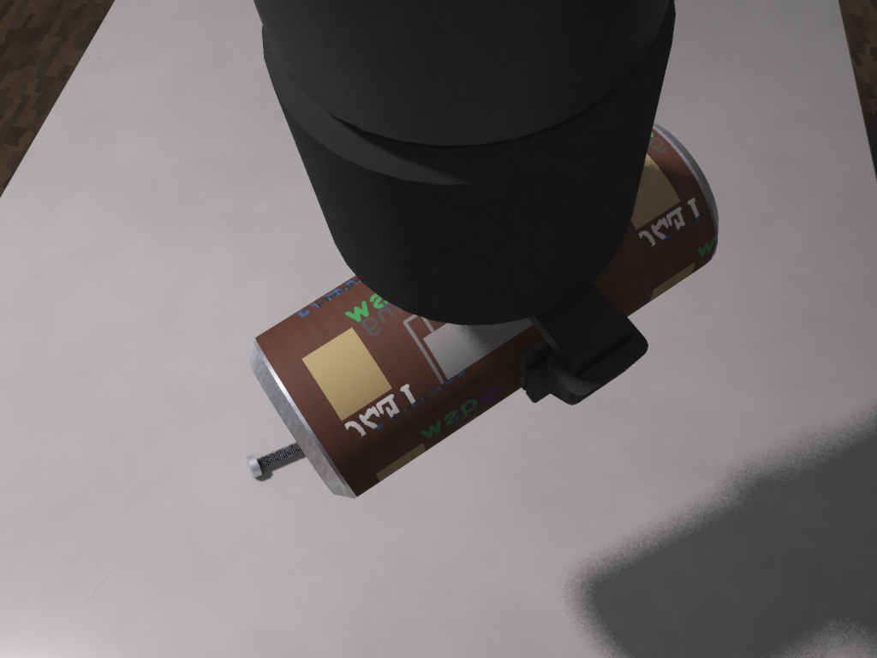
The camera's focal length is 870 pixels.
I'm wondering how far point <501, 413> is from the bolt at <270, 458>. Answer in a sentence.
The actual distance between the bolt at <270, 458> and point <501, 413> is close to 12.1 centimeters.

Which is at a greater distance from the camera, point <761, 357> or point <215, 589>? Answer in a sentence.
Looking at point <761, 357> and point <215, 589>, the one further back is point <761, 357>.

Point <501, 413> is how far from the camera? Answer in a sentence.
The estimated depth of point <501, 413> from the camera is 45.6 centimeters.

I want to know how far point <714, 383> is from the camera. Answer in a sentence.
The distance between the camera and point <714, 383> comes out to 47.4 centimeters.

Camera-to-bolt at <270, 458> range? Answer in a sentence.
The bolt at <270, 458> appears at a camera distance of 42.6 centimeters.

